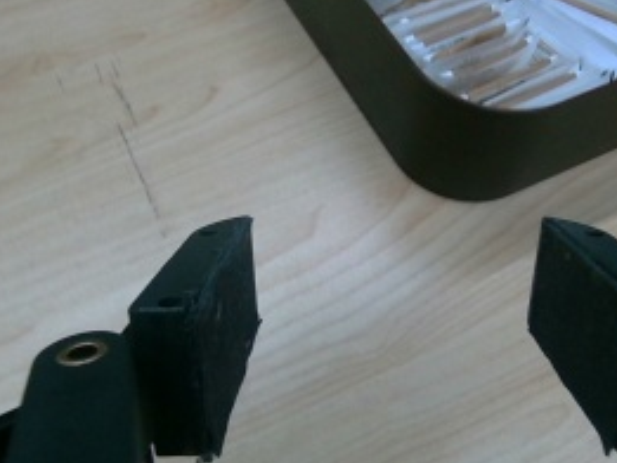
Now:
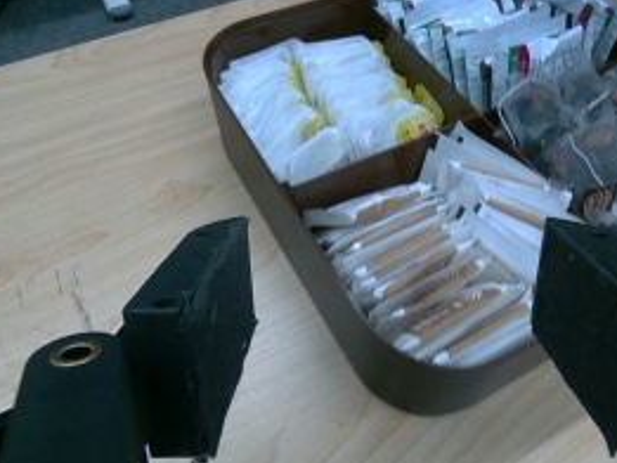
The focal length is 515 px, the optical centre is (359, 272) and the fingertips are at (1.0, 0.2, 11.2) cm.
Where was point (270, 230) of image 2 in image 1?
[310, 36]
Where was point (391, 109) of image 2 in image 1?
out of view
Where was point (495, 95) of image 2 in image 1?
out of view
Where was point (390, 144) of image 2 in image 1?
out of view
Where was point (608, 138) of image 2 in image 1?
out of view
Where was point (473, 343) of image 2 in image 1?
[523, 102]
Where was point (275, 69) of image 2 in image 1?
out of view
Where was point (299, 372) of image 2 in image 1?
[337, 159]
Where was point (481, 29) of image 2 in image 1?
out of view
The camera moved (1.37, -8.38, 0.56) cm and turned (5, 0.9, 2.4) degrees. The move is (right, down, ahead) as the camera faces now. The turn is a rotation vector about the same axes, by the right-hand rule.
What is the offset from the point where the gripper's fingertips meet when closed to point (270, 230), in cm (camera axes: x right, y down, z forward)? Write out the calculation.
In image 1: (310, 36)
Lens distortion: small
Corrected for the turn = (310, 36) rotated by (-5, -0.9, -2.4) degrees = (295, 90)
Disparity in y = 90 − 230 = -140 px
Pixels from centre = 90 − 272 = -182 px
Depth = (focal length × move down − pixels from centre × move ahead) / disparity = (515 × (-8.38) − (-182) × 0.56) / (-140) = (-4315.7 − (-101.92)) / (-140) = -4213.78 / (-140) = 30.1 cm
Right of the camera = (x − centre x) × depth / focal length = (270 − 359) × 30.1 / 515 = -5.2 cm
Down from the camera = (y − centre y) × depth / focal length = (230 − 272) × 30.1 / 515 = -2.5 cm
Offset = (right, down, depth) − fingertips = (-5.2, -2.5, 30.1) − (1.0, 0.2, 11.2) = (-6.2, -2.7, 18.9) cm
Between the fingers? no
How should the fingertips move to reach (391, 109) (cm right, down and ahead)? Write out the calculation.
In image 1: out of view, so can't triangulate
Estimated depth ≈ 31.4 cm
Right of the camera = (x − centre x) × depth / focal length = (391 − 359) × 31.4 / 515 = 2.0 cm
Down from the camera = (y − centre y) × depth / focal length = (109 − 272) × 31.4 / 515 = -9.9 cm
Offset = (right, down, depth) − fingertips = (2.0, -9.9, 31.4) − (1.0, 0.2, 11.2) = (1.0, -10.1, 20.2) cm
Between the fingers? no
